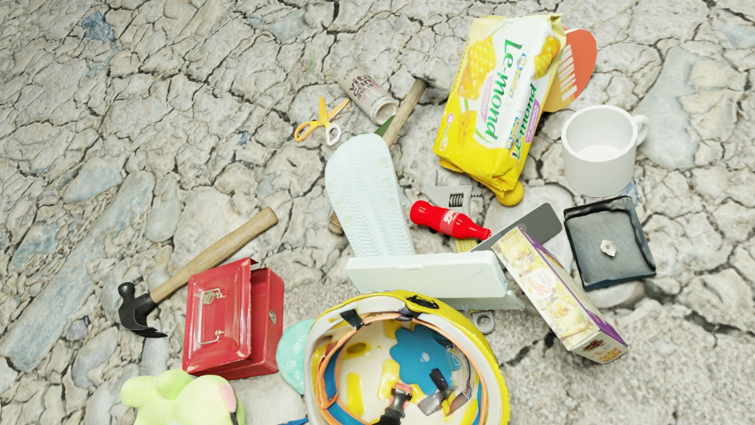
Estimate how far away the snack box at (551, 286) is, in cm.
62.7
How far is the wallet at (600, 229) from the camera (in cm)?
70.1
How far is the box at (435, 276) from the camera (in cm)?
67.6
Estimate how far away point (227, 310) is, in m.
0.761
